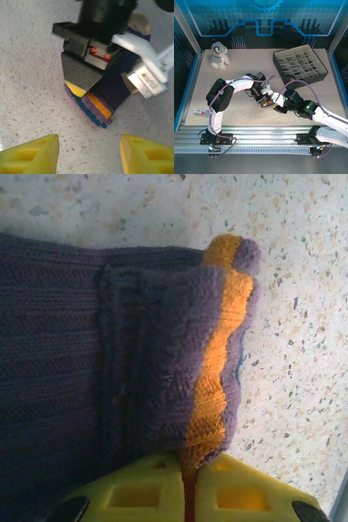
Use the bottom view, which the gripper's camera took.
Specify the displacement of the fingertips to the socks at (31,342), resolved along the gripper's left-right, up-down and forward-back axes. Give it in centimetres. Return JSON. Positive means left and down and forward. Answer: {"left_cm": 3.8, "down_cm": -4.3, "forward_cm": -0.3}
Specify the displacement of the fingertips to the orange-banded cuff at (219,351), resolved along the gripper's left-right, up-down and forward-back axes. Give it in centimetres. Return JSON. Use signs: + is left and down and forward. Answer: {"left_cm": -0.7, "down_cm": -4.1, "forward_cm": -0.2}
